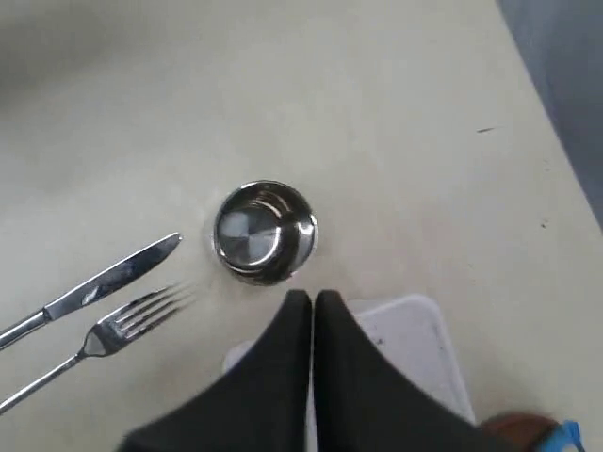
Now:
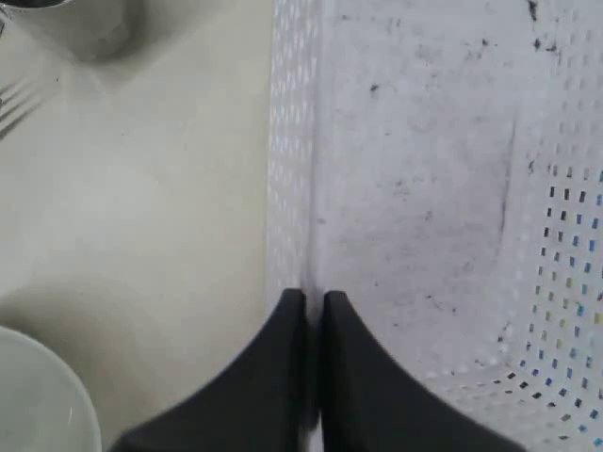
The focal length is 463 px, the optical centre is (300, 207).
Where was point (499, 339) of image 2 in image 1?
out of view
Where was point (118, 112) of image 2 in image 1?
[251, 317]
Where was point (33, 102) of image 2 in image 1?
[192, 300]
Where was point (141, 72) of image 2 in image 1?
[275, 289]
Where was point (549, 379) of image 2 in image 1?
out of view
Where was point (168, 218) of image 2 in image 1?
hidden
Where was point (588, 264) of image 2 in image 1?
out of view
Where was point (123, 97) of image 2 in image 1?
[258, 306]
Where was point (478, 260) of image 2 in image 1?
out of view
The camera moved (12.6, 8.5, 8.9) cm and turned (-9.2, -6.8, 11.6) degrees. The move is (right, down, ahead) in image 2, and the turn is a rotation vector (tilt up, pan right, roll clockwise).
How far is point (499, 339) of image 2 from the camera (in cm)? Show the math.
In image 1: out of view, so can't triangulate
Depth by eye ≈ 27.4 cm
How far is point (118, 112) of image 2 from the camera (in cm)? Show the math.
In image 1: (251, 317)
Lens distortion: small
With the camera's turn undone = (251, 317) rotated by (9.2, 6.8, -11.6) degrees = (321, 243)
Parallax in x = 321 - 118 = 203 px
Pixels from centre = 321 - 300 = 21 px
Depth = (focal length * move right - pixels from centre * move ahead) / parallax = (463 * 12.6 - 21 * 8.9) / 203 = (5833.8 - 186.9) / 203 = 5646.9 / 203 = 27.8 cm
